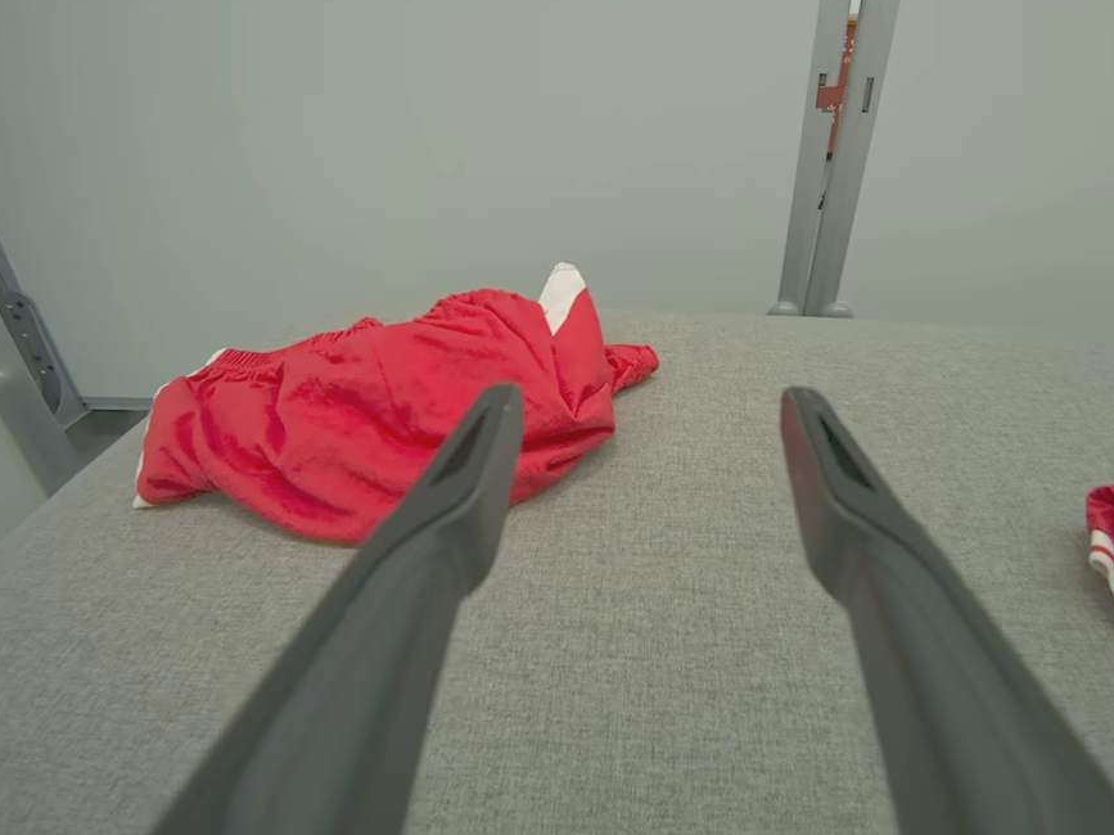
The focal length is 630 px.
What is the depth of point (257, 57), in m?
0.648
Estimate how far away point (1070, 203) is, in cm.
70.8
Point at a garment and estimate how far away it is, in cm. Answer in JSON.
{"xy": [303, 427], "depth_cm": 27.2}
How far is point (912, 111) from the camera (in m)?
0.668
